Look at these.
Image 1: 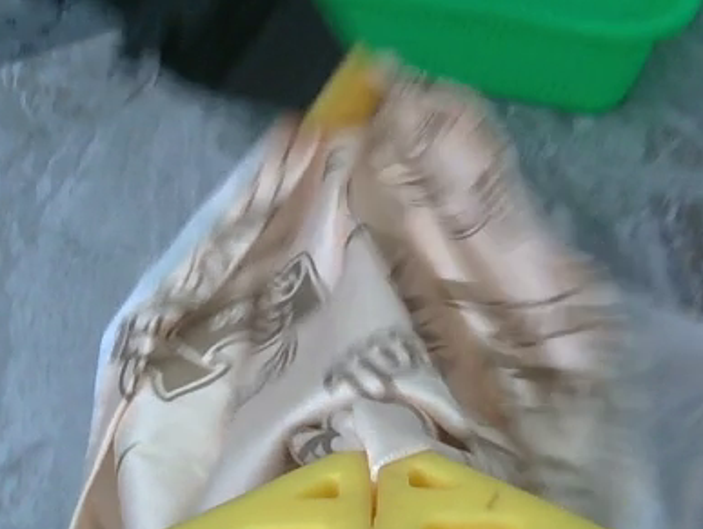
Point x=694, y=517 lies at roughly 13.4 inches from the camera.
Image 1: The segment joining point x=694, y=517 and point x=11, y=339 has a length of 15.3 inches.
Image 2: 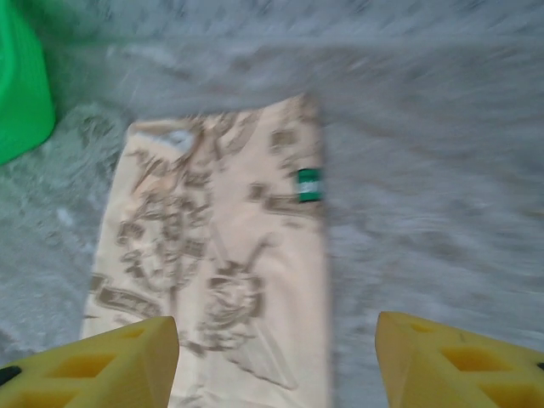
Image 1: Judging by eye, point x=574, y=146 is 20.5 inches from the camera.
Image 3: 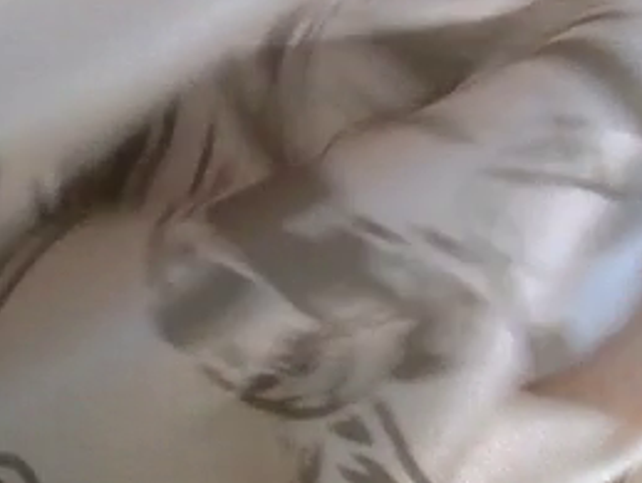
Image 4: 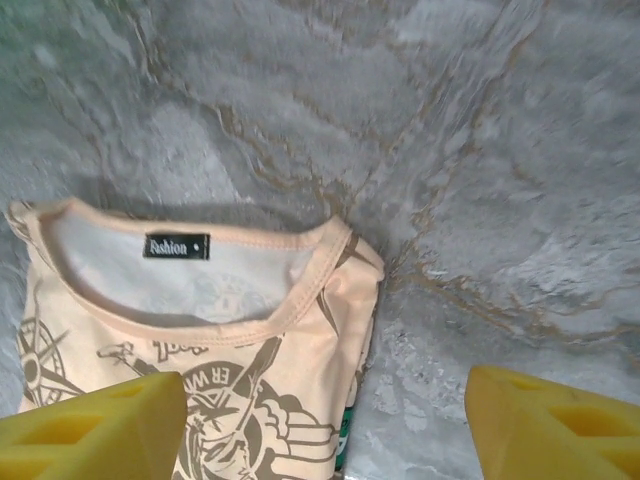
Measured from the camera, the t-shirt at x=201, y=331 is 8.8 inches away.
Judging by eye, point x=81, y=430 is 2.9 inches from the camera.
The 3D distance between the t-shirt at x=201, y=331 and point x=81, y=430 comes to 6.1 inches.
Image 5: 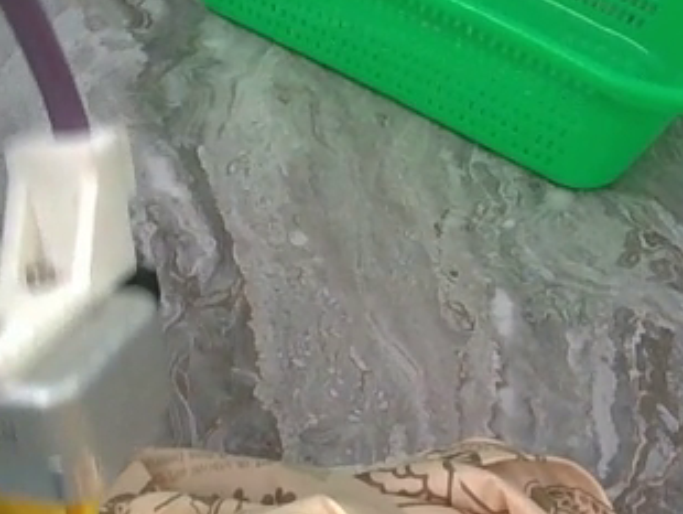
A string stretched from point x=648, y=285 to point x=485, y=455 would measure 8.5 inches.
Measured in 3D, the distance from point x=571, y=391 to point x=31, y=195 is 12.6 inches.
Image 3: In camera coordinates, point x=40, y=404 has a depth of 3.7 inches.
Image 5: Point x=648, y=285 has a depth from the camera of 19.4 inches.
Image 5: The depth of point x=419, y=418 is 15.5 inches.
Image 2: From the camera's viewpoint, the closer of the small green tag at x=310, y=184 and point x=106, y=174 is the small green tag at x=310, y=184.
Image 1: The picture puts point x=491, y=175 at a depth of 9.5 inches.
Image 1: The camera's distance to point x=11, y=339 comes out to 17.1 inches.
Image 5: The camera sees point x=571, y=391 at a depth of 16.7 inches.
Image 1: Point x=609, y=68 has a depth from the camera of 19.1 inches.
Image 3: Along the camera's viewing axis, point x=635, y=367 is 4.0 inches out.
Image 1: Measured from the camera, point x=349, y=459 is 3.5 inches away.
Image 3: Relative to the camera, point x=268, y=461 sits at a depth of 3.7 inches.
